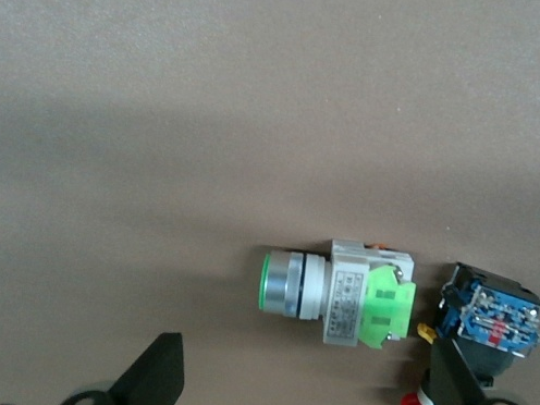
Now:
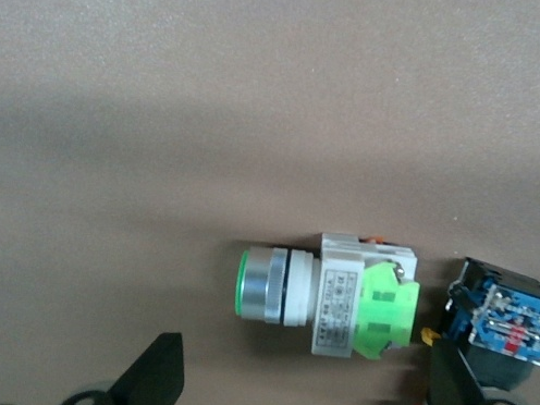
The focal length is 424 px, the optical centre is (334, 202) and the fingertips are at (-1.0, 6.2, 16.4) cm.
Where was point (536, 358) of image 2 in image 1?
[515, 349]
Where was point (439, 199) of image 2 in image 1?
[434, 211]
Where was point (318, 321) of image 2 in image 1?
[329, 314]
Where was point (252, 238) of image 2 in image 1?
[271, 243]
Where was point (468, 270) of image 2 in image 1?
[459, 273]
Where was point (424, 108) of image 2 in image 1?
[421, 133]
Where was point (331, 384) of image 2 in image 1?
[338, 371]
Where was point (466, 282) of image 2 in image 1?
[457, 283]
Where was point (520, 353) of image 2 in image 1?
[502, 344]
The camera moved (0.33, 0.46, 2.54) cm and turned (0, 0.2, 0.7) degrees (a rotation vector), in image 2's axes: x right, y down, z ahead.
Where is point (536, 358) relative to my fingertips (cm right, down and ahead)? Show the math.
In image 1: (515, 349)
Lens distortion: small
Corrected for the turn = (515, 349) rotated by (0, -0.2, -0.7) degrees = (515, 347)
Shift in x = 515 - 536 = -21 px
Pixels from centre = 515 - 334 = 181 px
Depth = (focal length * move right - pixels from centre * move ahead) / shift = (424 * 0.33 - 181 * 2.54) / (-21) = (139.92 - 459.74) / (-21) = -319.82 / (-21) = 15.2 cm
Right of the camera = (x - centre x) * depth / focal length = (536 - 334) * 15.2 / 424 = 7.2 cm
Down from the camera = (y - centre y) * depth / focal length = (358 - 202) * 15.2 / 424 = 5.6 cm
From the fingertips = (right, down, depth) - fingertips = (7.2, 5.6, 15.2) - (-1.0, 6.2, 16.4) = (8.2, -0.6, -1.2) cm
Between the fingers? no
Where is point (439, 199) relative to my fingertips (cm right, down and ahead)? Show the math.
In image 1: (434, 211)
Lens distortion: small
Corrected for the turn = (434, 211) rotated by (0, -0.2, -0.7) degrees = (433, 210)
Shift in y = 210 - 199 = 11 px
Pixels from centre = 210 - 202 = 8 px
Depth = (focal length * move down - pixels from centre * move ahead) / shift = (424 * 0.46 - 8 * 2.54) / 11 = (195.04 - 20.32) / 11 = 174.72 / 11 = 15.9 cm
Right of the camera = (x - centre x) * depth / focal length = (439 - 334) * 15.9 / 424 = 3.9 cm
Down from the camera = (y - centre y) * depth / focal length = (199 - 202) * 15.9 / 424 = -0.1 cm
From the fingertips = (right, down, depth) - fingertips = (3.9, -0.1, 15.9) - (-1.0, 6.2, 16.4) = (4.9, -6.3, -0.5) cm
Between the fingers? no
